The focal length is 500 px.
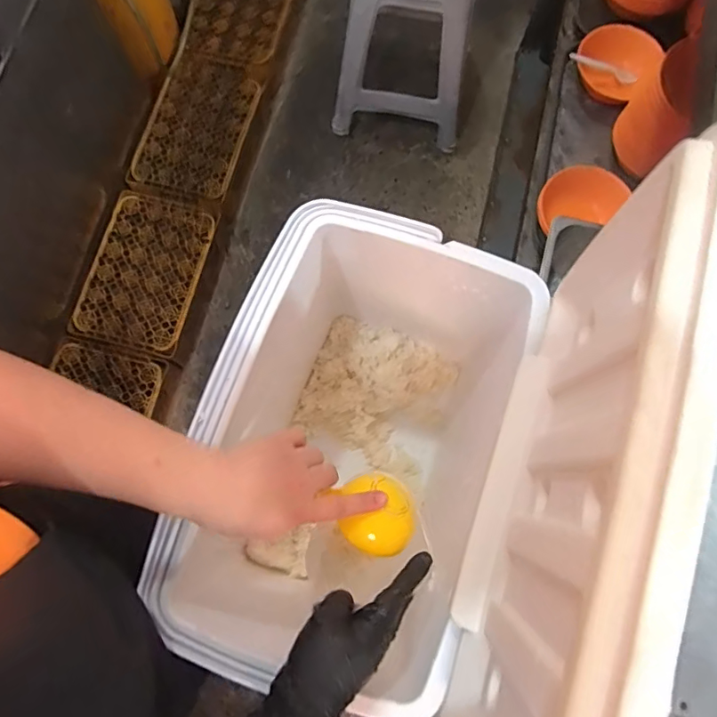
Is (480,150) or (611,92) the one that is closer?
(611,92)

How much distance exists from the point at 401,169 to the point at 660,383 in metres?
1.34

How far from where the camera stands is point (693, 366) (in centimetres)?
21.9

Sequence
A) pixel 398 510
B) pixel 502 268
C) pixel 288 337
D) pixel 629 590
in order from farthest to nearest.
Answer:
pixel 288 337
pixel 502 268
pixel 398 510
pixel 629 590

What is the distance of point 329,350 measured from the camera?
0.82m

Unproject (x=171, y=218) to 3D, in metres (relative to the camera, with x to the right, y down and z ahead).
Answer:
(-0.496, -0.371, 1.315)

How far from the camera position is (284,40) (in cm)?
148.2

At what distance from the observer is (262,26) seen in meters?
1.42

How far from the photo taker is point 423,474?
31.17 inches

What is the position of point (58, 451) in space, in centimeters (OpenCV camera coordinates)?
(-19.5, 6.0, 32.3)

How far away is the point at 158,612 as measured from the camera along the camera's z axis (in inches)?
17.39

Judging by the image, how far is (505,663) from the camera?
369mm

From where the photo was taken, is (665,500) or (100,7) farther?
(100,7)

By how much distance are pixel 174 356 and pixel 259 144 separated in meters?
0.69

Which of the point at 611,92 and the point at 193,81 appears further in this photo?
the point at 193,81

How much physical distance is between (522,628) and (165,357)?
1059mm

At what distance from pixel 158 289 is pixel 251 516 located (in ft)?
3.34

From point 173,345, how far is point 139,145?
0.58 meters

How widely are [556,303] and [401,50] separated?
138.1 centimetres

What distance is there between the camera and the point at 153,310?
4.097 ft

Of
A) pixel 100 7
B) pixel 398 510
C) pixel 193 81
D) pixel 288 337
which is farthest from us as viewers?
pixel 193 81

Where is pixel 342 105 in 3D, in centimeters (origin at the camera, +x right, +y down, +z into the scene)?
(-4.6, -71.2, 139.7)

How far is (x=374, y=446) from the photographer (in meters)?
0.80
